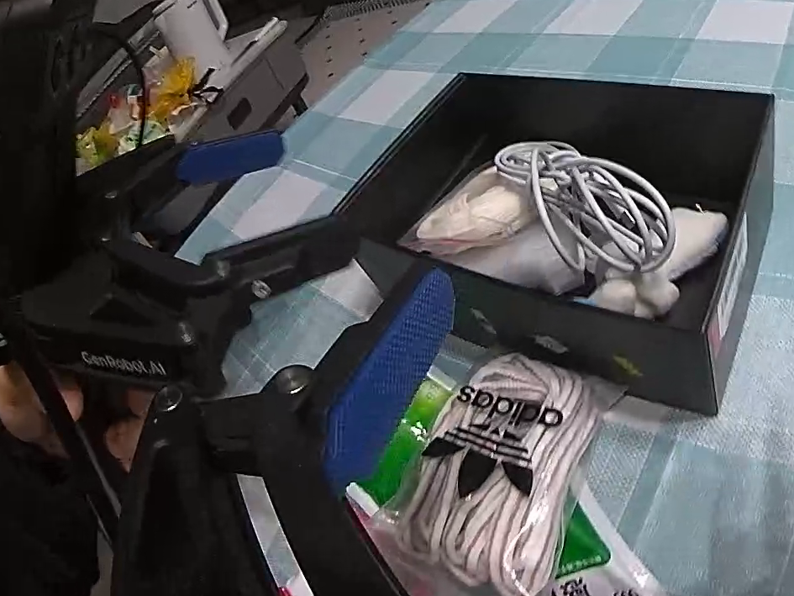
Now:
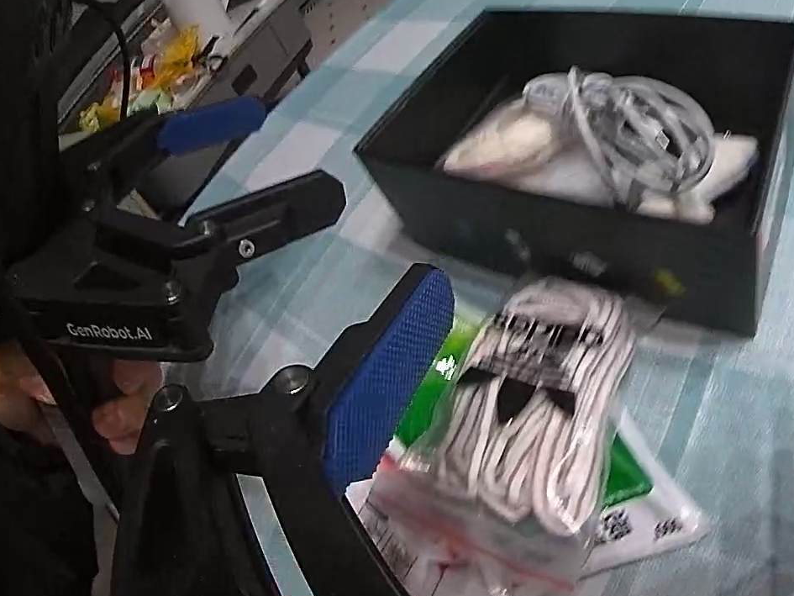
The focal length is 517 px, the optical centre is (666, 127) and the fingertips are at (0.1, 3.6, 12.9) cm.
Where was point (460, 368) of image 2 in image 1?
[427, 436]
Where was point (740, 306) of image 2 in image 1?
[700, 388]
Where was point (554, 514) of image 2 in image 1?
[510, 584]
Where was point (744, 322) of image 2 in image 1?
[704, 403]
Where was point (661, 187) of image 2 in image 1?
[624, 267]
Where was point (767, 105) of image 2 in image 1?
[735, 178]
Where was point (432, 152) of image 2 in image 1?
[406, 218]
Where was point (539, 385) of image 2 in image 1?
[499, 460]
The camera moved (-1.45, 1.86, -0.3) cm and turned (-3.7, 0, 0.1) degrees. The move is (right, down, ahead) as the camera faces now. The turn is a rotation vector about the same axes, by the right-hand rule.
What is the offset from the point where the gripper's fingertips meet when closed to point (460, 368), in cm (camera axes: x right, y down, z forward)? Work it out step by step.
Match in image 1: (427, 436)
Lens distortion: too large to triangulate
Estimated depth ≈ 16.3 cm
Right of the camera ≈ -7.5 cm
Down from the camera ≈ 8.8 cm
Offset = (right, down, depth) − fingertips = (-7.5, 8.8, 16.3) − (0.1, 3.6, 12.9) = (-7.6, 5.2, 3.4) cm
Would the fingertips close on that exact spot? no
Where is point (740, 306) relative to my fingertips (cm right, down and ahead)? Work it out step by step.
Match in image 1: (700, 388)
Lens distortion: noticeable, but triangulation still works here
Without the rotation = (700, 388) rotated by (3.7, 0, -0.1) degrees = (699, 347)
Disparity in x = 699 − 740 = -41 px
Pixels from centre = 699 − 666 = 33 px
Depth = (focal length × move right − pixels from centre × move ahead) ÷ disparity = (517 × (-1.45) − 33 × (-0.3)) ÷ (-41) = (-749.65 − (-9.9)) ÷ (-41) = -739.75 ÷ (-41) = 18.0 cm
Right of the camera ≈ 2.7 cm
Down from the camera ≈ 6.5 cm
Offset = (right, down, depth) − fingertips = (2.7, 6.5, 18.0) − (0.1, 3.6, 12.9) = (2.6, 2.9, 5.1) cm
Would the fingertips close on that exact spot? no
